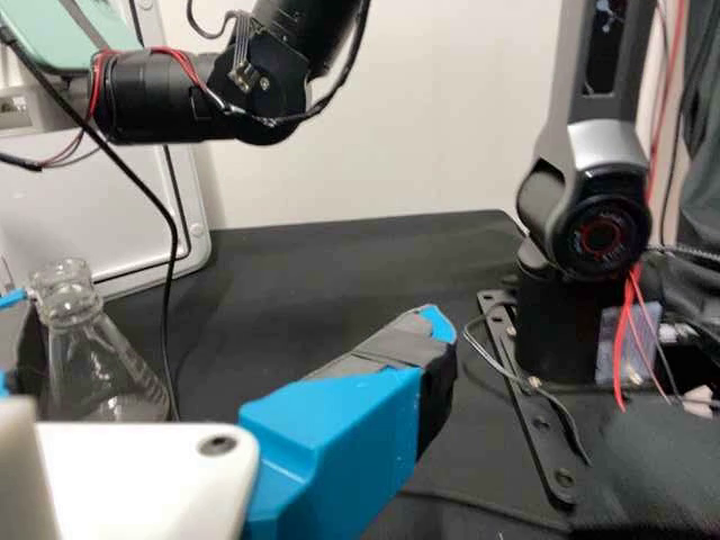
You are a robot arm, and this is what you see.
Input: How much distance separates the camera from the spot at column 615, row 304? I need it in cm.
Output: Roughly 33.8 cm.
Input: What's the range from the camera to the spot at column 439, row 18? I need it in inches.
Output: The depth is 26.9 in.
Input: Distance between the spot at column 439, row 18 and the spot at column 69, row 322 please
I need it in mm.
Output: 593 mm
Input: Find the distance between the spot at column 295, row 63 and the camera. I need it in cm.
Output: Around 28.7 cm.
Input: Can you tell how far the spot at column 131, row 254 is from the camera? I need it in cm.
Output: Somewhere near 60.7 cm.
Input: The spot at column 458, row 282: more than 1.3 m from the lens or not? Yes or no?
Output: no
